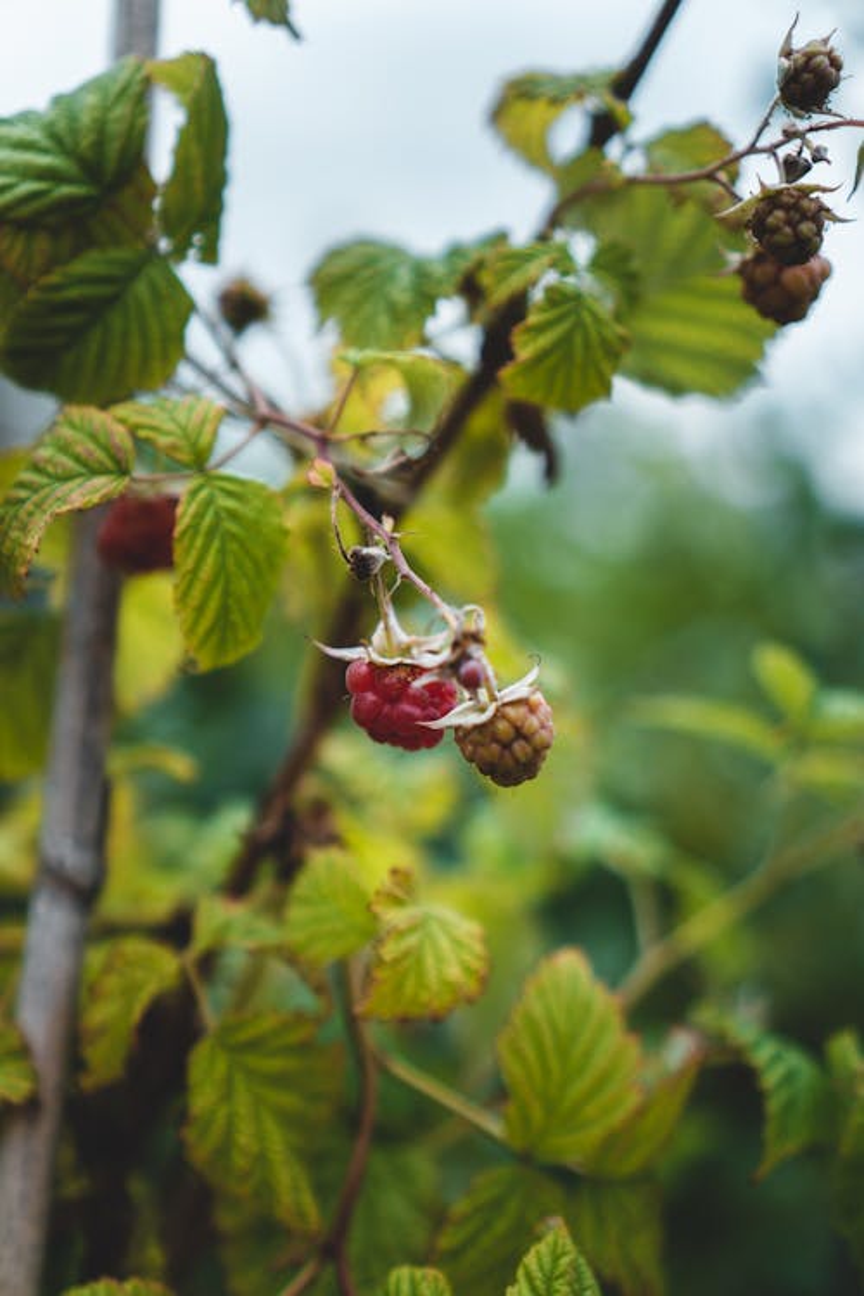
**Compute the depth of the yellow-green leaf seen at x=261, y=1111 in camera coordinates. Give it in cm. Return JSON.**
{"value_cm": 39.4}

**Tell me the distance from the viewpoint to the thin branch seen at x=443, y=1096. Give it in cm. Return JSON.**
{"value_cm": 42.3}

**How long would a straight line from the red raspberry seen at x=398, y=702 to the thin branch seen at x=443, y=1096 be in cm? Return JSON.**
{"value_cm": 13.7}

